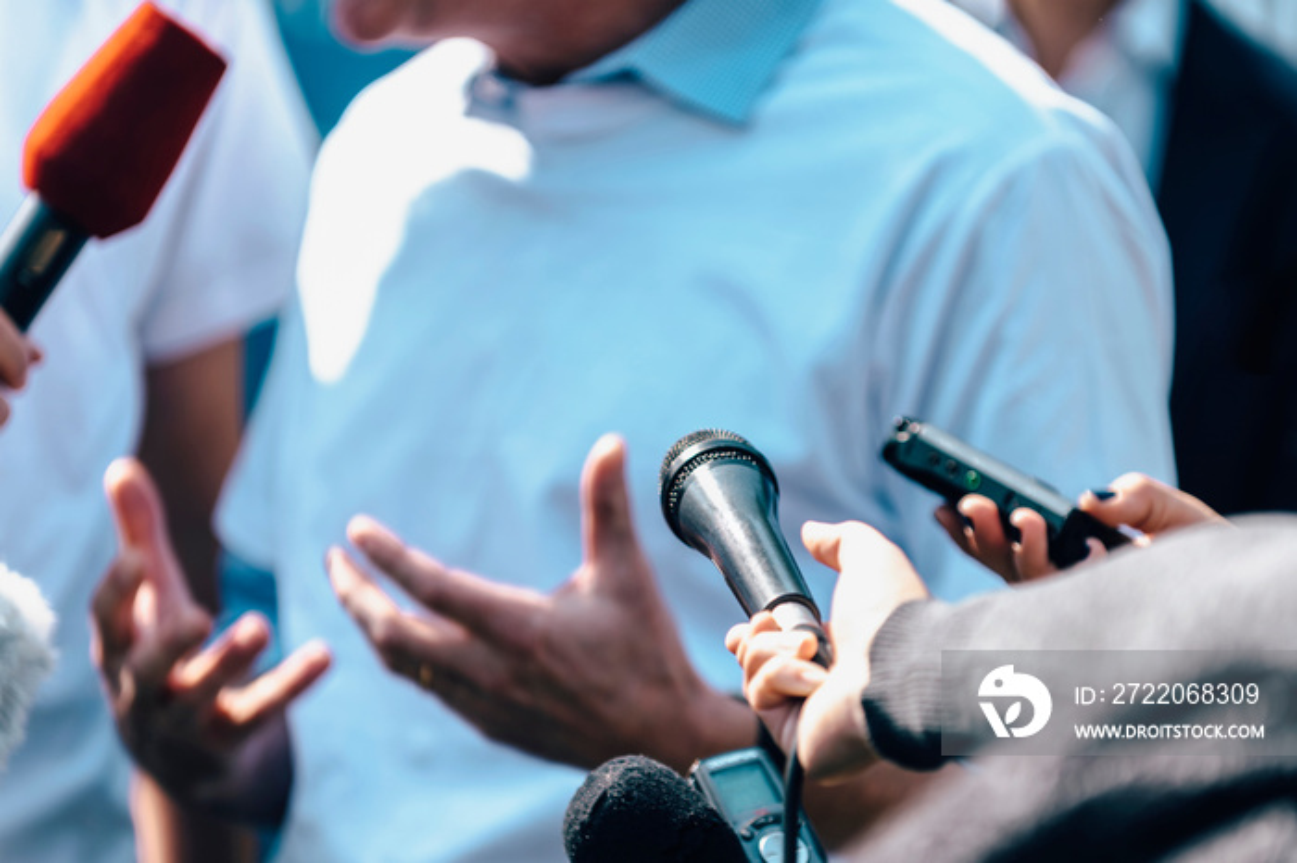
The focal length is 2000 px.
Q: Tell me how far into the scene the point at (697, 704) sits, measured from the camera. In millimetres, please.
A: 1332 millimetres
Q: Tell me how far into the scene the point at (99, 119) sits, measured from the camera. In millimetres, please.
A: 1315 millimetres
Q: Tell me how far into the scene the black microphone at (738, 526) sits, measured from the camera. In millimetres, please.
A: 917 millimetres
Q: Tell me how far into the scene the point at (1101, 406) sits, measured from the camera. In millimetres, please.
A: 1374 millimetres
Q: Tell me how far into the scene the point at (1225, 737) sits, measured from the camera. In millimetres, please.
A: 659 millimetres
